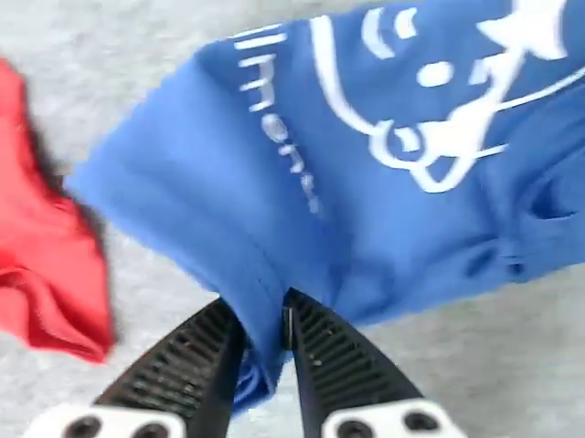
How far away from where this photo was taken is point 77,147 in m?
0.20

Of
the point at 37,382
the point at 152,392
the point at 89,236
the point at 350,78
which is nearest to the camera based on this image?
the point at 152,392

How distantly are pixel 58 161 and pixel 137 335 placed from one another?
0.340 feet

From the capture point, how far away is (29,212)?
206 millimetres

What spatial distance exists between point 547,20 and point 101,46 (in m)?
0.18

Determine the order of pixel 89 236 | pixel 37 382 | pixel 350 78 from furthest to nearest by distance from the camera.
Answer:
pixel 37 382 > pixel 89 236 > pixel 350 78

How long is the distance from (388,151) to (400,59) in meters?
0.04

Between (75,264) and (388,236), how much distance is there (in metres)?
0.16

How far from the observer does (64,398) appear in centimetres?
25.6

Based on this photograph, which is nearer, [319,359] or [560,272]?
[319,359]

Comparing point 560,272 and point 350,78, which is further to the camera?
point 560,272

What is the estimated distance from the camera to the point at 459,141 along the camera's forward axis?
177mm

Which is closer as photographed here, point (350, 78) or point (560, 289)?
point (350, 78)

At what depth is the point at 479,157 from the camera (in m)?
0.18

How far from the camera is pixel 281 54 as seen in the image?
167 mm

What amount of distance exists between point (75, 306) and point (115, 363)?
4.5cm

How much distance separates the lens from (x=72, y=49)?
185mm

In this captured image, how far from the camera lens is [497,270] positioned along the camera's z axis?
0.622 ft

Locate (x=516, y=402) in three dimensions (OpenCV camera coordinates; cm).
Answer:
(14.0, 11.2, 24.9)

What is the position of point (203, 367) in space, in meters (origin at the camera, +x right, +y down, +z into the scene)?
(-0.017, 0.033, 0.089)

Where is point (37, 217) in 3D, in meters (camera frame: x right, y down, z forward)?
(-0.121, 0.001, 0.205)

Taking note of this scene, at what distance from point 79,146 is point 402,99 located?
150 millimetres

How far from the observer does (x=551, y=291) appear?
221 mm
